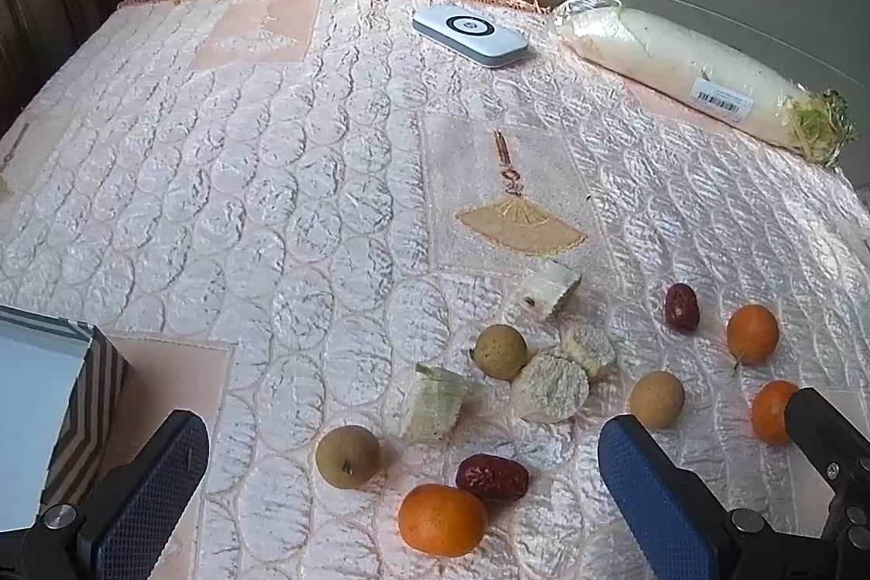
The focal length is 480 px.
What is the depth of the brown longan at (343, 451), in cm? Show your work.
Physical span ≈ 2.4 cm
Edges: (327, 432), (369, 481)
Span in pixels = √((369 − 327)² + (481 − 432)²) = 65 px
Distance from the camera = focal length × physical span ÷ span in pixels = 480 × 2.4 ÷ 65 = 17.7 cm
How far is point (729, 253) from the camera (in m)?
0.267
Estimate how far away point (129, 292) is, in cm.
22.3
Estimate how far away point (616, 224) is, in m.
0.272
